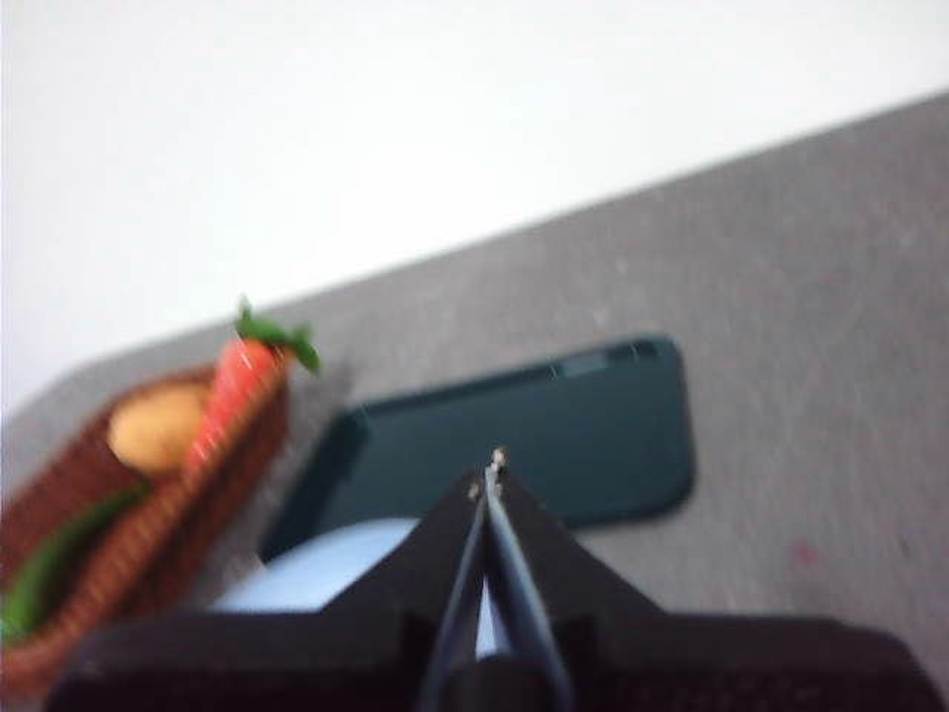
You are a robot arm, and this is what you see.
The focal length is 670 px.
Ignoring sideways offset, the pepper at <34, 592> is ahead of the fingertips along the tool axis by 23.0 cm.
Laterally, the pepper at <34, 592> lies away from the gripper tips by 28.1 cm to the left.
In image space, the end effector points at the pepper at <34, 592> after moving down.
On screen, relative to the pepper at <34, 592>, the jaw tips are higher.
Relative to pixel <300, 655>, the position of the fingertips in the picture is higher.
